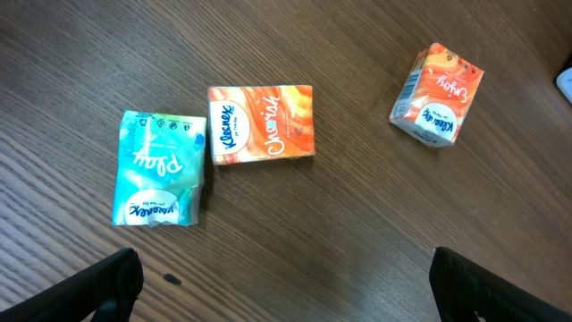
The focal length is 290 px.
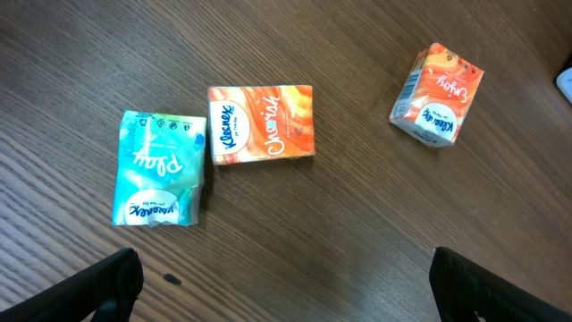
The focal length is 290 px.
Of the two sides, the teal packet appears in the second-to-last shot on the left.
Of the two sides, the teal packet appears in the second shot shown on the left.
